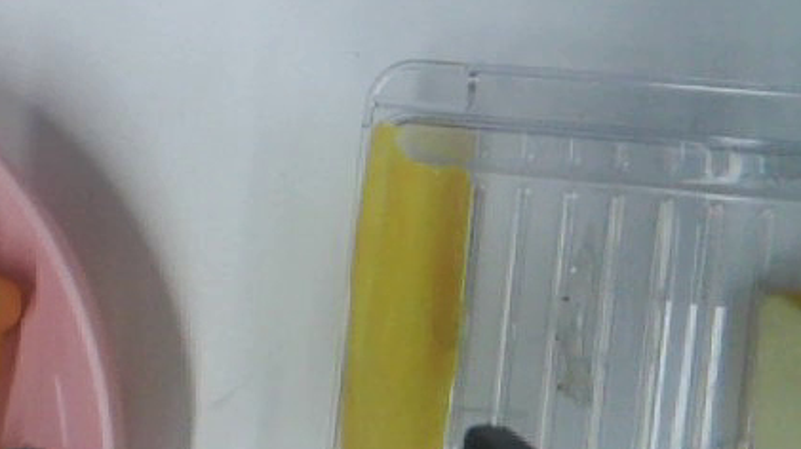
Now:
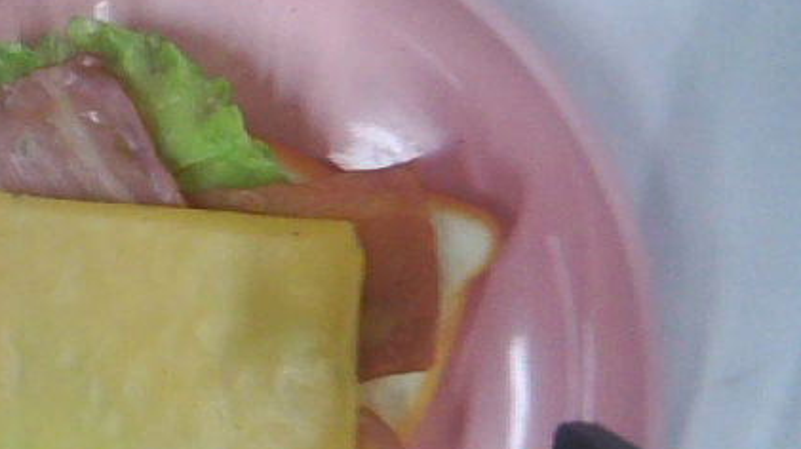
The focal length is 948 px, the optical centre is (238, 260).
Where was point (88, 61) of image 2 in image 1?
out of view
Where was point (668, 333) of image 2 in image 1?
[168, 368]
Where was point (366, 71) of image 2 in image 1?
out of view
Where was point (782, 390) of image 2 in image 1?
[255, 406]
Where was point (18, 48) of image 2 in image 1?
out of view
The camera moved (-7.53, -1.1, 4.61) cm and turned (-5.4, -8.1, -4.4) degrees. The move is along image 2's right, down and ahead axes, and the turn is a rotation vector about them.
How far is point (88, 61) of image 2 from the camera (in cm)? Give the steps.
In image 1: out of view, so can't triangulate
Depth by eye ≈ 20.3 cm
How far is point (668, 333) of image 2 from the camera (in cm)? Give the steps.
In image 1: (168, 368)
Lens distortion: small
With the camera's turn undone = (168, 368) rotated by (5.4, 8.1, 4.4) degrees = (298, 278)
Parallax in x = 298 − 668 = -370 px
Pixels from centre = 298 − 238 = 60 px
Depth = (focal length × move right − pixels from centre × move ahead) ÷ parallax = (948 × (-7.53) − 60 × 4.61) ÷ (-370) = (-7138.44 − 276.6) ÷ (-370) = -7415.04 ÷ (-370) = 20.0 cm
